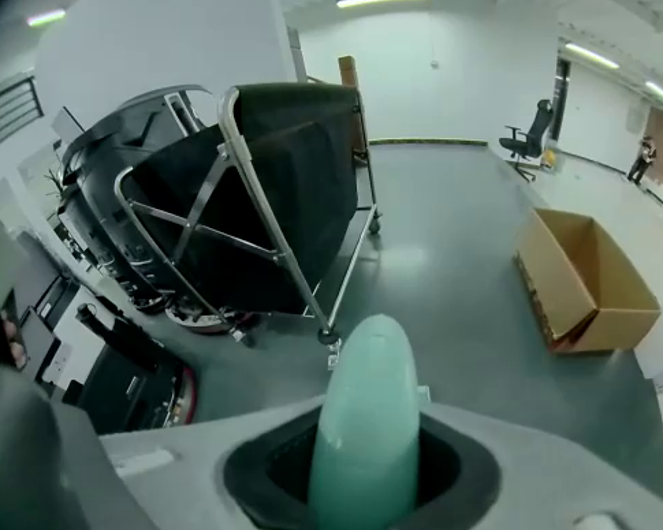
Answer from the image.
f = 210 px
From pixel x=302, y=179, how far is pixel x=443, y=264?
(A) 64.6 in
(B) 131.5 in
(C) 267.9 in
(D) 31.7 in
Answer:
D
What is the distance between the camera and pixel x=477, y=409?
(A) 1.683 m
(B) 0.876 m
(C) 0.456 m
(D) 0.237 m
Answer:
C
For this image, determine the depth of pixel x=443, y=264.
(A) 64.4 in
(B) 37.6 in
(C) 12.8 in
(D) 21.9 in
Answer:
B
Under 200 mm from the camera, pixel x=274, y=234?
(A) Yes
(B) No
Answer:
B
